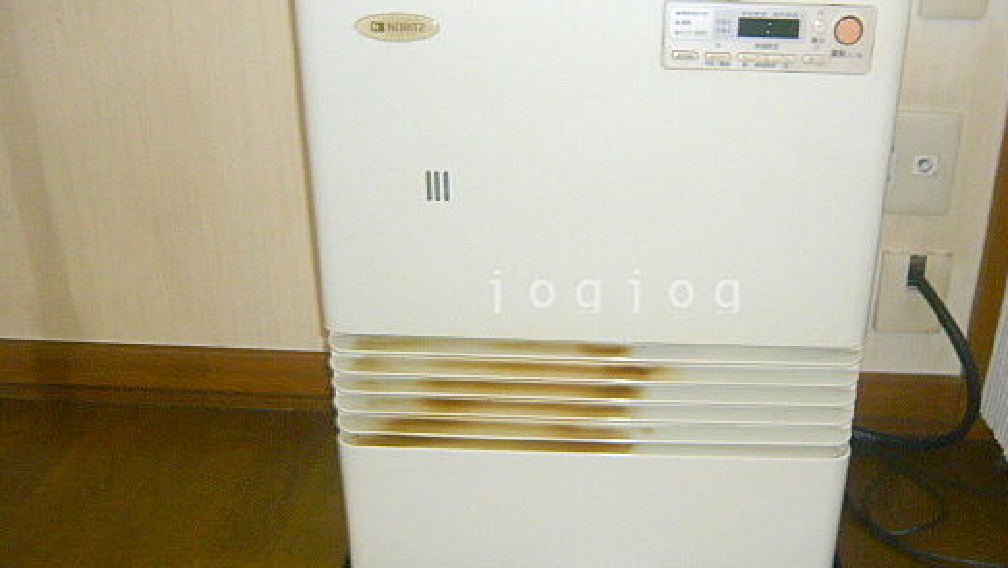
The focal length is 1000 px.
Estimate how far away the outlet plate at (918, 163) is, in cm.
114.0
